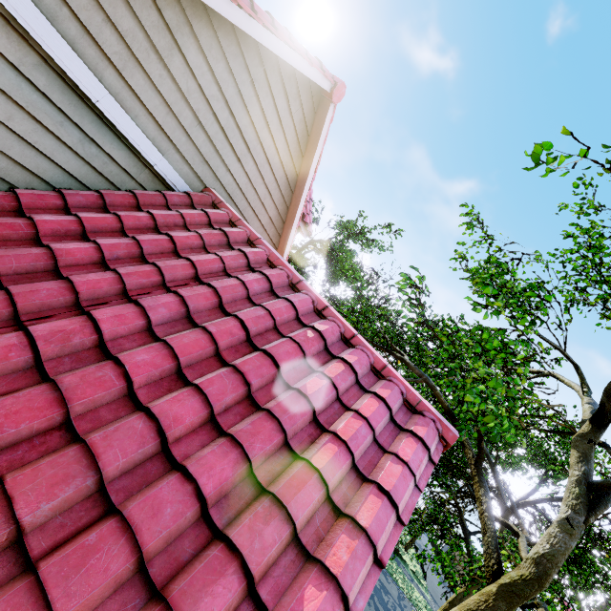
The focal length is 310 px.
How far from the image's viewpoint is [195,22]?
140 inches

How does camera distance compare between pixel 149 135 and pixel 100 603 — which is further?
pixel 149 135

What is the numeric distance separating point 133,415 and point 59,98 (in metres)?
3.42

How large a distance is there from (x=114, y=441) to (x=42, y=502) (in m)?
0.45

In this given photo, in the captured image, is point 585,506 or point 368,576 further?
point 585,506

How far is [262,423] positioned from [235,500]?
0.61m

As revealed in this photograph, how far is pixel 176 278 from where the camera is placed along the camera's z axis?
357 centimetres

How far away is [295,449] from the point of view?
2.75m

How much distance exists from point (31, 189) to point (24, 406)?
9.58ft

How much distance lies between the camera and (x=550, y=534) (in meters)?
4.84

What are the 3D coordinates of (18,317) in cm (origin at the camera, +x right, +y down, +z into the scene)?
(-241, 10, 257)

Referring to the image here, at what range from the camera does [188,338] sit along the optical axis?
9.85 ft

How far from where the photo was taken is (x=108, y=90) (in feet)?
11.4

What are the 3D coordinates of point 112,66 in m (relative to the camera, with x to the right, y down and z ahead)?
(-2.12, -2.62, 3.35)

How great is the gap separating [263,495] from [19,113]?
14.4 ft

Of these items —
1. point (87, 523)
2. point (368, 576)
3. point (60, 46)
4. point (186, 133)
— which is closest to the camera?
point (87, 523)

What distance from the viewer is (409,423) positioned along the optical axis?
11.6ft

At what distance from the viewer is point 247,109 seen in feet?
15.8

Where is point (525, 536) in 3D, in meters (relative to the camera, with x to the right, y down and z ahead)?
(4.14, 4.34, 5.75)

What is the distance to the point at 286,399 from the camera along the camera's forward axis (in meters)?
3.00

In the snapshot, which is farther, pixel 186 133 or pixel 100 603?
pixel 186 133

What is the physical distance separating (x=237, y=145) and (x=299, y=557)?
18.0 feet

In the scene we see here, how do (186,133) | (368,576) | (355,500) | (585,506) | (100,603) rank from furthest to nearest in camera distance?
(585,506) > (186,133) > (355,500) > (368,576) > (100,603)
